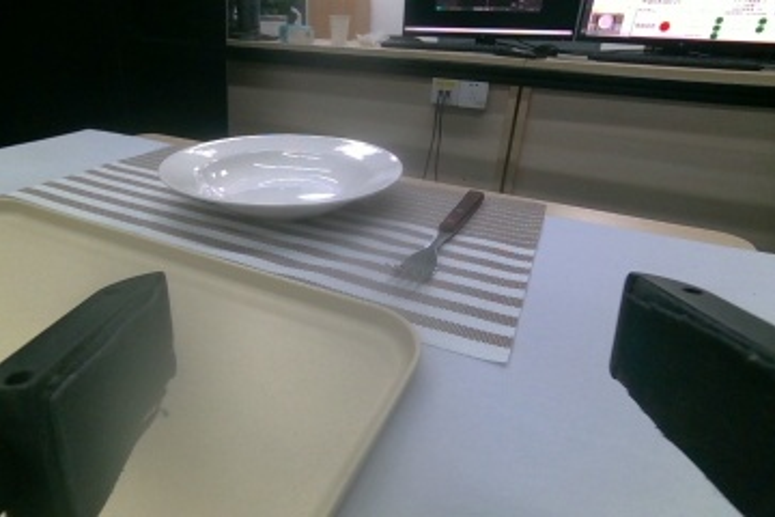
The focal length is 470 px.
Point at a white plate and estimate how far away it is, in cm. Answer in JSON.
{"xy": [278, 177], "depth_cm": 46.2}
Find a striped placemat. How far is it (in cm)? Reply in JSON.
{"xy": [336, 253], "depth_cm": 33.7}
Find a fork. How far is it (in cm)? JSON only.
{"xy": [416, 270], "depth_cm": 31.8}
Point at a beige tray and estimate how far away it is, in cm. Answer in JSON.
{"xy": [298, 356], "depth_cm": 22.9}
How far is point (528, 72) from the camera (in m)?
1.040
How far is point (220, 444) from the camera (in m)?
0.181
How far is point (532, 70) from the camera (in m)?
1.030
